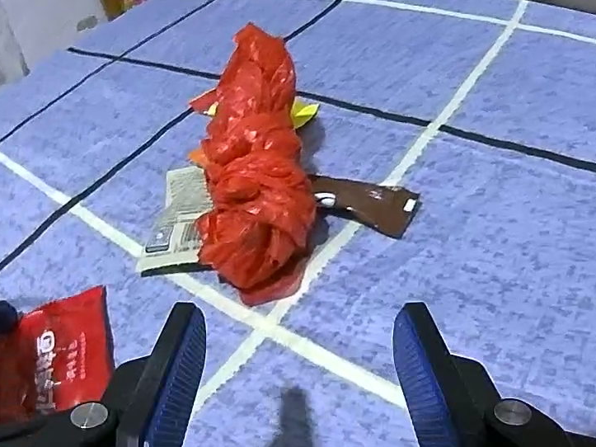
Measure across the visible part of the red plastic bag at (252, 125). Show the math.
Real size ≈ 13.3 cm
Edge pixels: (249, 23), (259, 302)
Size in the image = √((259 - 249)² + (302 - 23)²) = 279 px
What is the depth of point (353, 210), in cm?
23.9
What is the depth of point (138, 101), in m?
0.390
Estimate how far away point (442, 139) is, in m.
0.275
